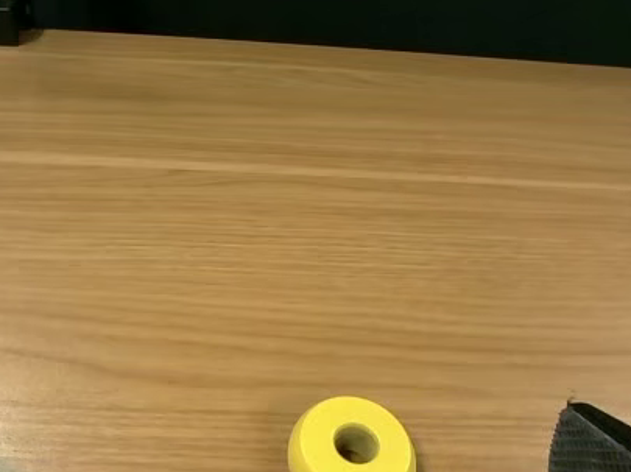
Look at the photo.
Prompt: Guess how far point <522, 73> is from the lens. Tell me briefly.
Response: 59.9 centimetres from the camera.

Prompt: am i right that point <38, 92> is further from camera than point <226, 19>
Answer yes or no.
Response: No

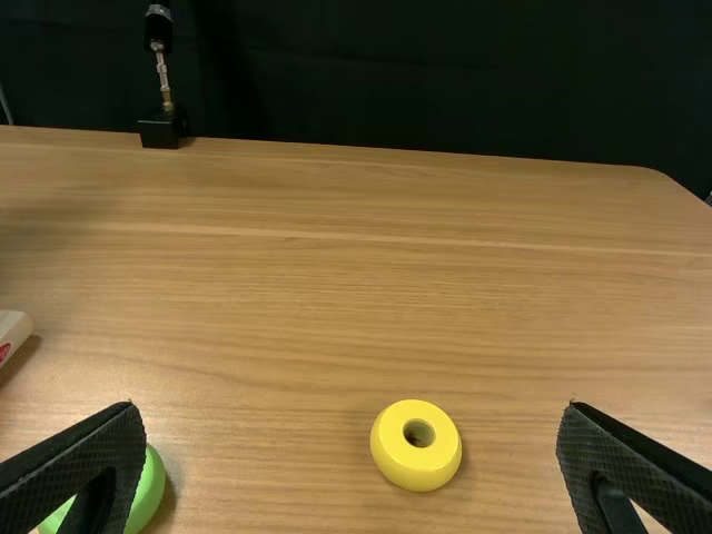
Prompt: Guess how far point <299, 55> is from the lens. Tell me briefly.
Response: 64.1 centimetres from the camera.

Prompt: am i right that point <442, 66> is further from camera than point <266, 346>
Answer yes or no.
Response: Yes

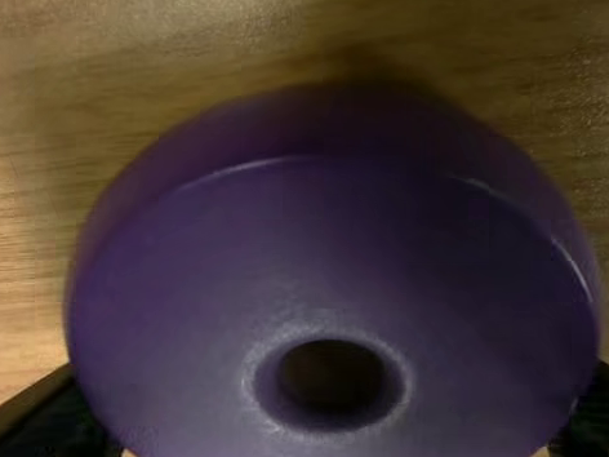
Prompt: Guess how far point <271, 22> is from the lens. Tell me briefly.
Response: 6.0 centimetres from the camera.

Prompt: am i right that point <591, 143> is further from camera than point <34, 333>
Answer yes or no.
Response: No

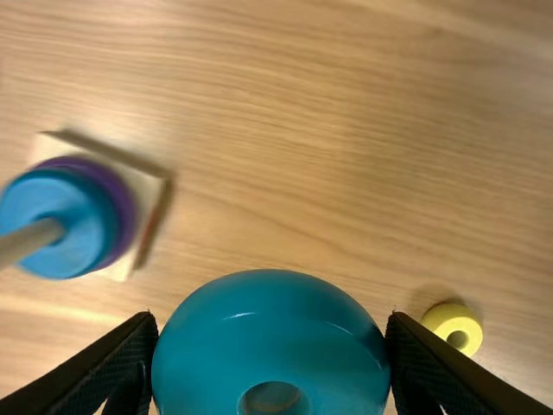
Prompt: Guess how far point <41, 77> is from the lens. Tell me briefly.
Response: 22.4 centimetres from the camera.

Prompt: am i right that point <480, 370> is further from camera than point <36, 136>
Answer yes or no.
Response: No

